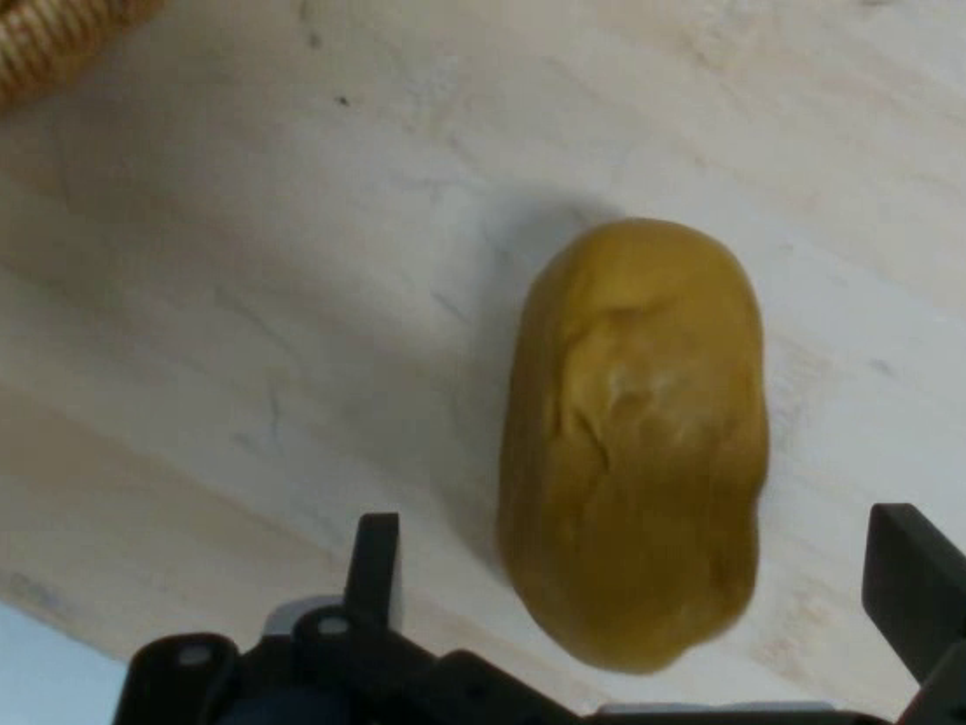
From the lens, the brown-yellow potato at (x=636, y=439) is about 20.2 centimetres away.
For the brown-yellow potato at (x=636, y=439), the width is 5.6 centimetres.
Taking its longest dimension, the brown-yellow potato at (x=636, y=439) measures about 9.0 centimetres.
